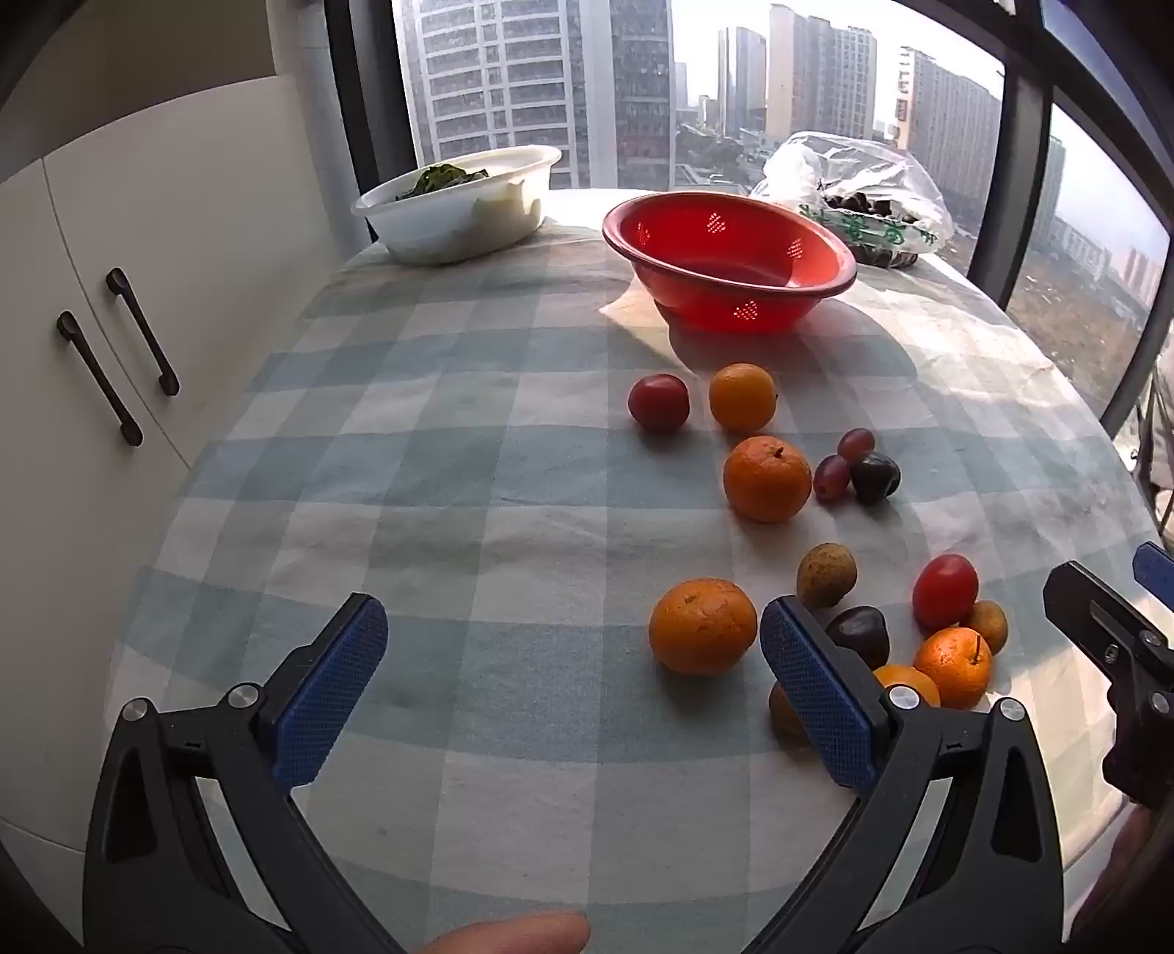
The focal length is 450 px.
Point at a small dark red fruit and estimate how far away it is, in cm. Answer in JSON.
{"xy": [658, 398], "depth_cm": 22.2}
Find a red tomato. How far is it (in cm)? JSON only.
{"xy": [947, 584], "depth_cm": 13.6}
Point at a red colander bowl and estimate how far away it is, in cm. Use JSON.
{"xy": [723, 263], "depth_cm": 37.0}
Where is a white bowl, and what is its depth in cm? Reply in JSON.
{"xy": [467, 220], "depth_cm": 36.7}
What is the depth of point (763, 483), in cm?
17.5
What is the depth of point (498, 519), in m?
0.201
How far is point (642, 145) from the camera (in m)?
0.570
